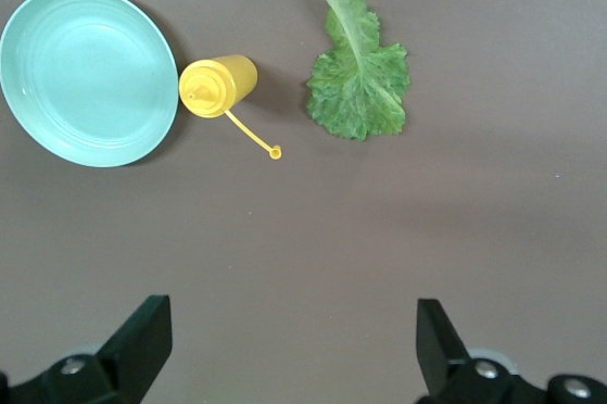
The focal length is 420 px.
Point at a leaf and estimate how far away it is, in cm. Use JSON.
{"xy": [359, 81], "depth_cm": 46.2}
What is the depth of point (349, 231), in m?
0.535
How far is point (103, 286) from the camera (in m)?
0.563
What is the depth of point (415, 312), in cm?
56.8
